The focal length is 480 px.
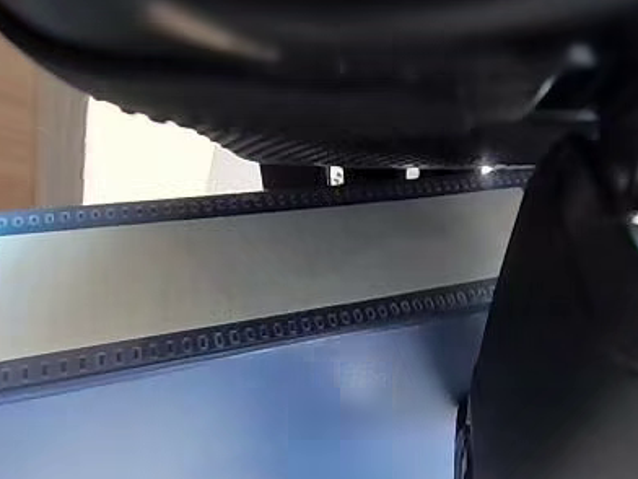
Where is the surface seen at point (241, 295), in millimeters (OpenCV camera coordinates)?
(-12, 9, 84)

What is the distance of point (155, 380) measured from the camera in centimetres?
7.7

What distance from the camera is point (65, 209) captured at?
97 millimetres

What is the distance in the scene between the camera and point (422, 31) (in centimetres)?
4.5

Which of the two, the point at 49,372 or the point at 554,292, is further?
the point at 49,372

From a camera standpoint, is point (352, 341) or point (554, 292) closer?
point (554, 292)

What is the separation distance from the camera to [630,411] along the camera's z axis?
1.74 inches

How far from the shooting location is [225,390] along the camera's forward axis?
80 mm

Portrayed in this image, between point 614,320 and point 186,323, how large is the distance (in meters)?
0.063

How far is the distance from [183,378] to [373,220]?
0.138ft

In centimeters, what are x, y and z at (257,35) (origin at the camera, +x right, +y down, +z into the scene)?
(-0.5, -1.8, 4.8)

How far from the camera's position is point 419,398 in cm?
8.9

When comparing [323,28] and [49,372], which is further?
[49,372]

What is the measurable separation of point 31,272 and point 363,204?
5.6 centimetres

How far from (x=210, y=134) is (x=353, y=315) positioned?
0.034 metres

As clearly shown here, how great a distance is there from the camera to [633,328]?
0.136 feet

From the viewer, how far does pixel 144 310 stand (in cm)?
8.3

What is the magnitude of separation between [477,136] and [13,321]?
7.4cm

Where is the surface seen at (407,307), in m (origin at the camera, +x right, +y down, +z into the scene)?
(0.015, 0.011, 0.079)

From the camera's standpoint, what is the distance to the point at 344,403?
87 millimetres
